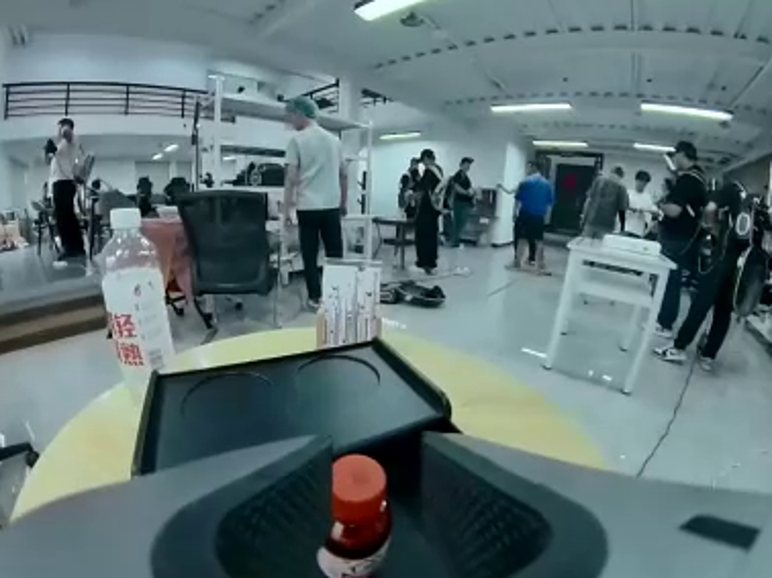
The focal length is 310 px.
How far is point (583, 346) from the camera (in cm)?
204.1
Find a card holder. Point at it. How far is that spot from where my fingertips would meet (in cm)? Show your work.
Where the fingertips would meet: at (400, 429), depth ≈ 11.0 cm
Card holder: at (350, 303), depth ≈ 47.1 cm
Ahead = object depth - fingertip depth = 47.1 - 11.0 = 36.1 cm
Right of the fingertips ≈ -5.3 cm
Down from the fingertips ≈ -3.0 cm
Straight-line distance = √(ahead² + right² + down²) = √(36.1² + (-5.3)² + (-3.0)²) = 36.6 cm
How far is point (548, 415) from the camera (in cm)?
34.3
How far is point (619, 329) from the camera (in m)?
2.328
